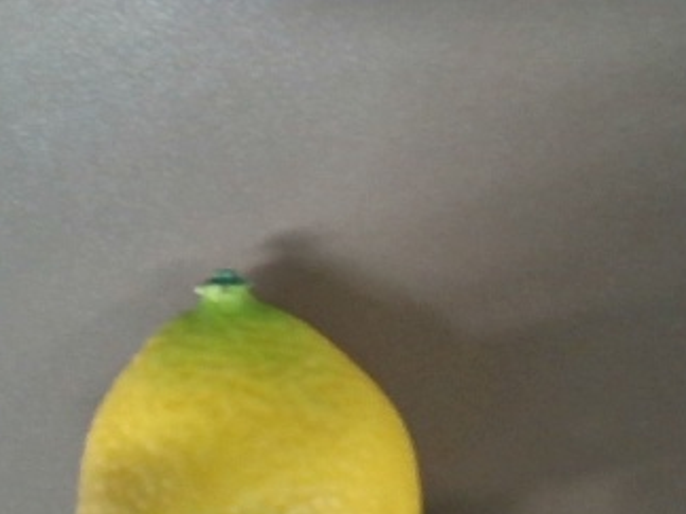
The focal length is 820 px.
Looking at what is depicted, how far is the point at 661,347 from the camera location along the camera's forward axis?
163 millimetres

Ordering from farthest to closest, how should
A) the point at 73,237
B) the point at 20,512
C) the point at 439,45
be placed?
the point at 20,512, the point at 73,237, the point at 439,45

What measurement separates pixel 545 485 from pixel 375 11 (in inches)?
4.09

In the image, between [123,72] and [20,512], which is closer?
[123,72]

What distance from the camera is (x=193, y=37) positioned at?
0.154 m

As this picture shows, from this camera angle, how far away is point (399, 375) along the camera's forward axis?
6.73 inches

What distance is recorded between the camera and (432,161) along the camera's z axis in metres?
0.156

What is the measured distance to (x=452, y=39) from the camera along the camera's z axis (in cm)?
14.9

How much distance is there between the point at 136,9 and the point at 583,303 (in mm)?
100

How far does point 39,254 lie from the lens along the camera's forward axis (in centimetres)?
17.1

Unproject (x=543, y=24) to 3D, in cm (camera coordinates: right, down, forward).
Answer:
(3.4, -4.0, 14.6)

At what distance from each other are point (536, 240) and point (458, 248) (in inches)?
0.59

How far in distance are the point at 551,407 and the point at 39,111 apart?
0.389 ft

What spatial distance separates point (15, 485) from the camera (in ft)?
0.630

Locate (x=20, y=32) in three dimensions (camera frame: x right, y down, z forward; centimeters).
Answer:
(-6.0, -4.1, 15.7)

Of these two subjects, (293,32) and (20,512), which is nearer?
(293,32)

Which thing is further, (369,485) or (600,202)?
(600,202)

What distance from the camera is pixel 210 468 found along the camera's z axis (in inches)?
5.03

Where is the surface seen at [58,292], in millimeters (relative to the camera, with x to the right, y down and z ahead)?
(-60, 8, 174)

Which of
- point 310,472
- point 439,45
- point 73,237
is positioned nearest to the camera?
point 310,472

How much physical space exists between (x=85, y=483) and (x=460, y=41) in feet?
0.335

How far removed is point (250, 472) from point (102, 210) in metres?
0.068

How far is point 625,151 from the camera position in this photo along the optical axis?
15.1 centimetres
